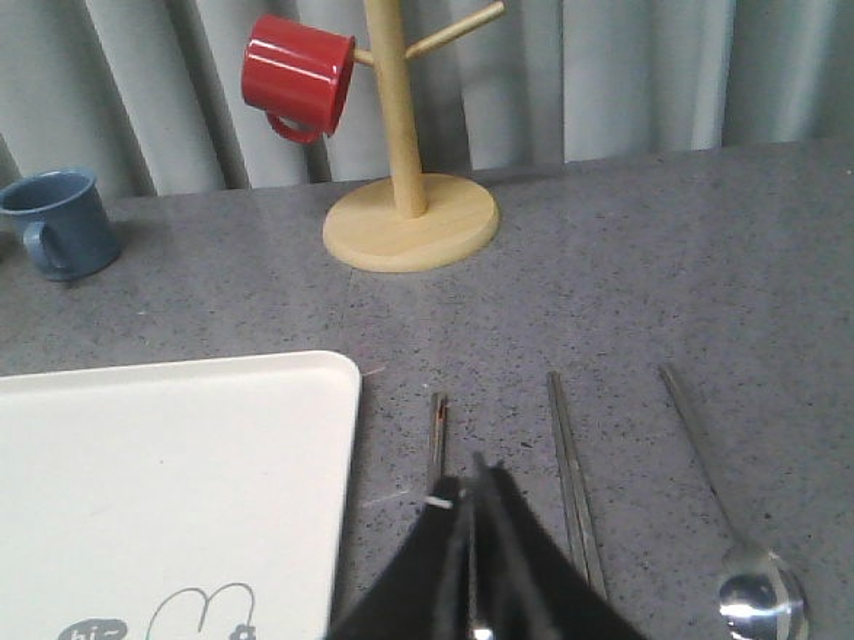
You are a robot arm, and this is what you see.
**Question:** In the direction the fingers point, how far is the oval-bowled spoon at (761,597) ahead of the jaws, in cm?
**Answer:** 16.0 cm from the fingertips.

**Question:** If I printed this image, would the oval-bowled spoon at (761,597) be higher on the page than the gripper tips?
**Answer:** No.

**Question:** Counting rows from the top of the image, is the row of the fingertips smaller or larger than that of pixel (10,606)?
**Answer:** The row number is smaller for the fingertips.

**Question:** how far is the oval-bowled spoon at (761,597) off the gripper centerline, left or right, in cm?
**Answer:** Something like 12.8 cm to the right.

